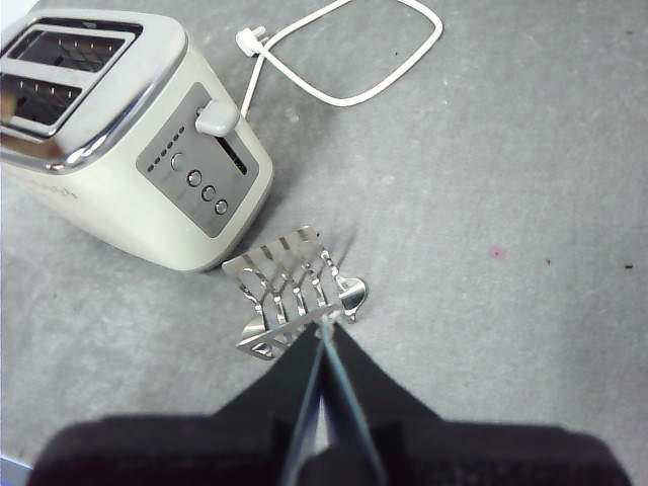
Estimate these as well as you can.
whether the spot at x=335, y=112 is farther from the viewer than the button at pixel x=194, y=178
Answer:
Yep
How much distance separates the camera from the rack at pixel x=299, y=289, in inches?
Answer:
16.0 inches
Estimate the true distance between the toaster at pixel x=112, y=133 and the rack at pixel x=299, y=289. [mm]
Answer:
192 millimeters
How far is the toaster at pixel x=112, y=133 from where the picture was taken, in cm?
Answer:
30.0 centimeters
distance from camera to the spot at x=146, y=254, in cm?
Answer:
42.7 centimeters
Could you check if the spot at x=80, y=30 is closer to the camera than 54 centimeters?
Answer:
Yep
